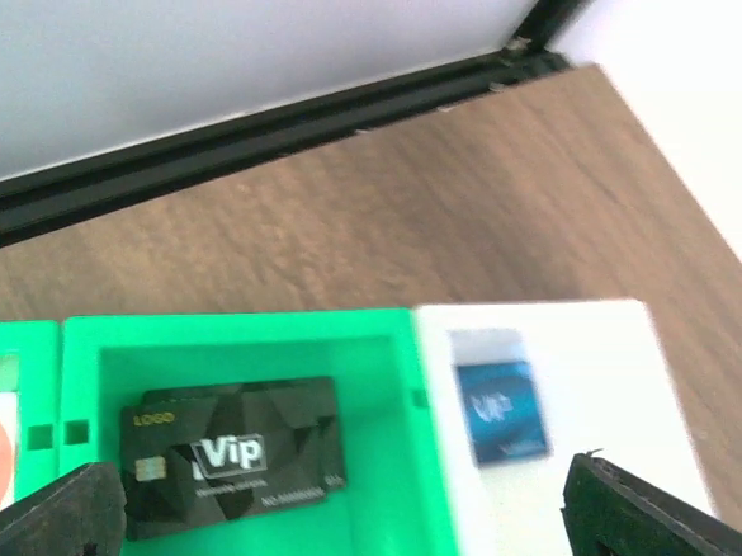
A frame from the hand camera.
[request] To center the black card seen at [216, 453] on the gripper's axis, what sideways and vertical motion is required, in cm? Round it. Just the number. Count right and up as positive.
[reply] [-6, -8]
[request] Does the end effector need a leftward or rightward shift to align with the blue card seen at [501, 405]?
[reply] right
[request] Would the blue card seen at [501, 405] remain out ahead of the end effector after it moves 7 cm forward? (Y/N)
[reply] Y
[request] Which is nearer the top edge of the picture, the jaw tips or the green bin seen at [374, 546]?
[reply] the jaw tips
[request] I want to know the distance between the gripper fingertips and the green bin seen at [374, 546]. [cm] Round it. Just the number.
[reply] 14
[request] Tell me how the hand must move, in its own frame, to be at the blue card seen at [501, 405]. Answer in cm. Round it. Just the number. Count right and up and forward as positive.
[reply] [9, -9, 15]
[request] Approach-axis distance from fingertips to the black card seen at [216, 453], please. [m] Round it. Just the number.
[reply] 0.10
